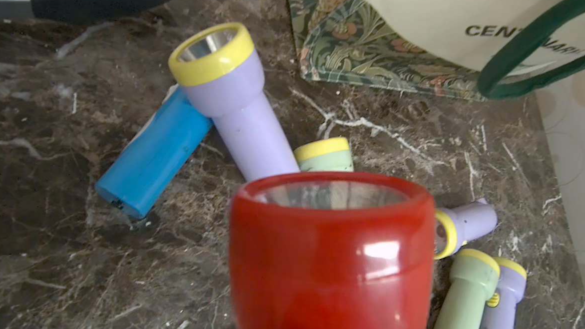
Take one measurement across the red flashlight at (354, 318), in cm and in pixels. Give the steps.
Actual span ≈ 3.8 cm
Endpoints: (236, 318), (427, 318)
Span in the image = 427 − 236 = 191 px
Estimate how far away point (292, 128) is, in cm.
29.1
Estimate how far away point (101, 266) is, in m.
0.190
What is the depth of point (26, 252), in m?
0.173
